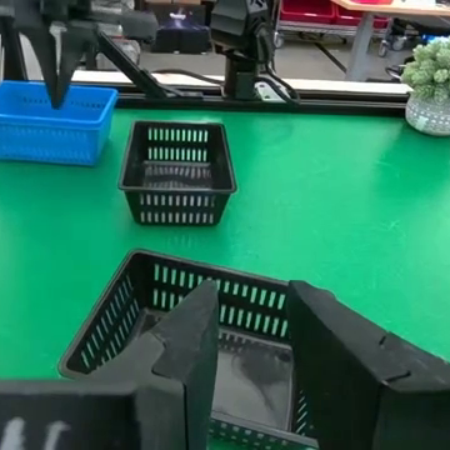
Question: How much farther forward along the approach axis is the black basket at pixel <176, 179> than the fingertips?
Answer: 0.37 metres

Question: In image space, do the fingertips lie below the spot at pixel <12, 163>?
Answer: yes

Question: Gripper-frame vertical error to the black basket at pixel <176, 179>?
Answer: down: 0.06 metres

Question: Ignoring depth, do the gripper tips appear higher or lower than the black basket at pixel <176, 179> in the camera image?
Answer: lower

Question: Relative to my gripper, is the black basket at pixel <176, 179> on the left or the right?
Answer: left

